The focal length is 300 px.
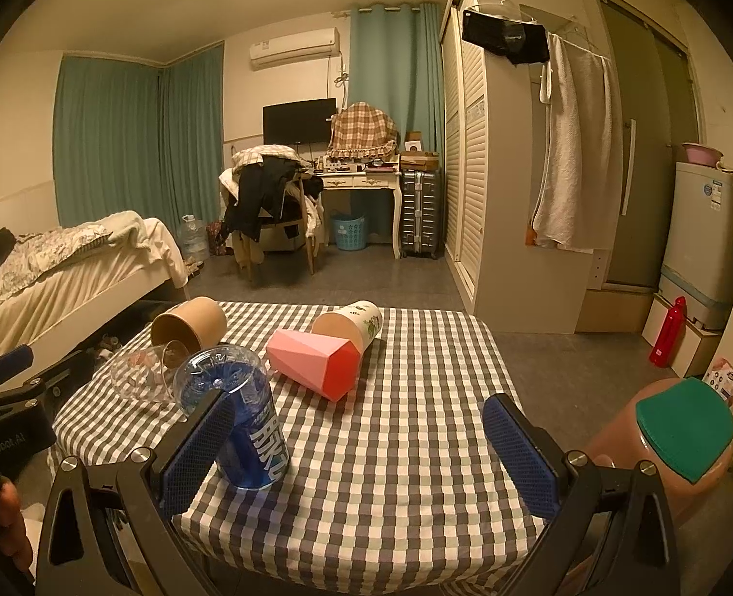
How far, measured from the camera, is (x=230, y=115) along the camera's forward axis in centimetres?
248.1

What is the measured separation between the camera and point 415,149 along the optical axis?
7.682ft

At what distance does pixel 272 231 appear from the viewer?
2.403 metres

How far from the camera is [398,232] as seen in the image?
93.19 inches

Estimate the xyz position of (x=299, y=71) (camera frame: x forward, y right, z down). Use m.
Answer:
(2.212, -0.628, -2.188)

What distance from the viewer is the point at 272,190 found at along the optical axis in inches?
60.44

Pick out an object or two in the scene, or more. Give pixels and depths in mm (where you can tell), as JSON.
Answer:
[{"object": "white paper cup", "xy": [353, 323], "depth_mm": 335}, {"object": "green lid", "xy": [675, 437]}, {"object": "blue see-through cup", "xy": [241, 418]}, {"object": "pink faceted cup", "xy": [317, 364], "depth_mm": 285}]

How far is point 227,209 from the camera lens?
70.83 inches

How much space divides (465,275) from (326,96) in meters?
2.066

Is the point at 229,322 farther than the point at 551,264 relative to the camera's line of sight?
No

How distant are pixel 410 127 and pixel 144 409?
2.724 metres

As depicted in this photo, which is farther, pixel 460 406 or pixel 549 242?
pixel 549 242

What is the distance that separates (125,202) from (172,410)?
326.5cm

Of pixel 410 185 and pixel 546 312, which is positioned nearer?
pixel 546 312

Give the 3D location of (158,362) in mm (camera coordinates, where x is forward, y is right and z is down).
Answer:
(255, -220, 67)

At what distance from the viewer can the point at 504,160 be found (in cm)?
103.1

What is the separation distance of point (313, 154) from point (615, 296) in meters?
2.614

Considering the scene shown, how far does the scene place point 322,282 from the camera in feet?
6.479
